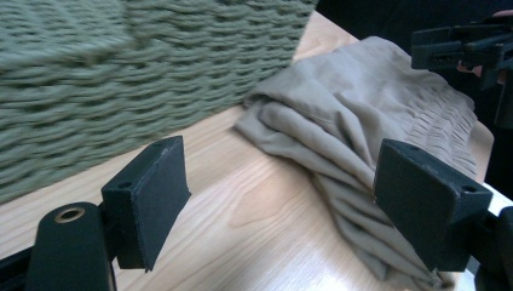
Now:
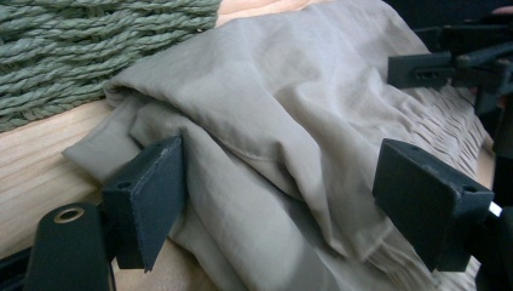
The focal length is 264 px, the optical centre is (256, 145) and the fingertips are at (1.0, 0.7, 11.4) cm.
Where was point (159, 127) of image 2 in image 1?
[276, 114]
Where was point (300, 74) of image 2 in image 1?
[341, 87]
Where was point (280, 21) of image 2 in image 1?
[322, 59]
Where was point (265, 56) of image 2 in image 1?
[319, 78]
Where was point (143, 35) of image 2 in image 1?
[262, 70]
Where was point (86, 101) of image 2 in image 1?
[233, 105]
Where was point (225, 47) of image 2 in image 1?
[301, 73]
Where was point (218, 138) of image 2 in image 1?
[308, 114]
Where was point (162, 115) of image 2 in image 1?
[278, 107]
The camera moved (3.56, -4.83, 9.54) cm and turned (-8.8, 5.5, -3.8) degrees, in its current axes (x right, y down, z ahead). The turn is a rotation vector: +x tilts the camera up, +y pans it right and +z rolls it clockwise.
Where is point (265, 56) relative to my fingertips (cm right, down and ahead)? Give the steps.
Match in image 1: (319, 78)
Lens distortion: small
With the camera's turn undone = (319, 78) rotated by (8.8, -5.5, 3.8) degrees = (301, 38)
Disparity in x = 301 - 265 = 36 px
Pixels from centre = 301 - 256 = 45 px
Depth = (focal length * move right - pixels from centre * move ahead) / disparity = (264 * 3.56 - 45 * 9.54) / 36 = (939.84 - 429.3) / 36 = 510.54 / 36 = 14.2 cm
Right of the camera = (x - centre x) * depth / focal length = (265 - 256) * 14.2 / 264 = 0.5 cm
Down from the camera = (y - centre y) * depth / focal length = (56 - 145) * 14.2 / 264 = -4.8 cm
Offset = (right, down, depth) - fingertips = (0.5, -4.8, 14.2) - (1.0, 0.7, 11.4) = (-0.5, -5.5, 2.8) cm
Is that point where the fingertips would close? no
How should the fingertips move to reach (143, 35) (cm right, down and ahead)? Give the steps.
Match in image 1: (262, 70)
Lens distortion: small
With the camera's turn undone = (262, 70) rotated by (8.8, -5.5, 3.8) degrees = (243, 23)
Disparity in x = 243 - 143 = 100 px
Pixels from centre = 243 - 256 = -13 px
Depth = (focal length * move right - pixels from centre * move ahead) / disparity = (264 * 3.56 - (-13) * 9.54) / 100 = (939.84 - (-124.02)) / 100 = 1063.86 / 100 = 10.6 cm
Right of the camera = (x - centre x) * depth / focal length = (143 - 256) * 10.6 / 264 = -4.5 cm
Down from the camera = (y - centre y) * depth / focal length = (35 - 145) * 10.6 / 264 = -4.4 cm
Offset = (right, down, depth) - fingertips = (-4.5, -4.4, 10.6) - (1.0, 0.7, 11.4) = (-5.5, -5.1, -0.8) cm
Is that point where the fingertips would close? no
